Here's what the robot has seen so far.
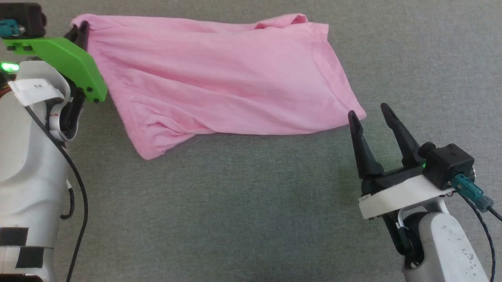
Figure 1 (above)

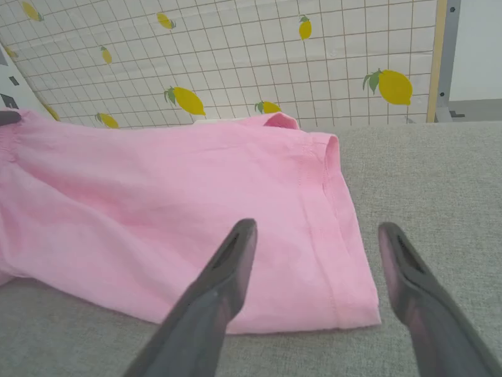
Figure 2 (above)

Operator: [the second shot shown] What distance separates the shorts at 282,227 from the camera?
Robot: ~19.1 cm.
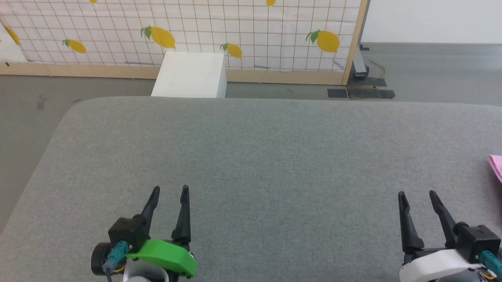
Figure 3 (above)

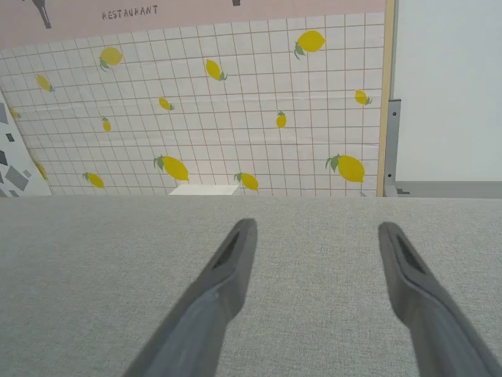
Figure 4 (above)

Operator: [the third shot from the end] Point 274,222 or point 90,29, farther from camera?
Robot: Point 90,29.
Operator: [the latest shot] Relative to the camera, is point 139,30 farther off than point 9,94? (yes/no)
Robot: No.
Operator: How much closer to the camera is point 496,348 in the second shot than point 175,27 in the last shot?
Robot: 79.7 cm.
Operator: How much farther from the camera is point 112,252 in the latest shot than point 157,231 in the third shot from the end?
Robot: 17.4 cm.
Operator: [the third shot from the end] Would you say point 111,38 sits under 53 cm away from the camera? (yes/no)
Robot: No.
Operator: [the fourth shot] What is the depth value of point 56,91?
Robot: ~113.4 cm.
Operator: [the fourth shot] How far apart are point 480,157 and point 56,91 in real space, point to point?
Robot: ~141.2 cm.
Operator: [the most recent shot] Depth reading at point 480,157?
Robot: ~89.7 cm.
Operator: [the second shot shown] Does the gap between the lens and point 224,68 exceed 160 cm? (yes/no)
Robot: No.
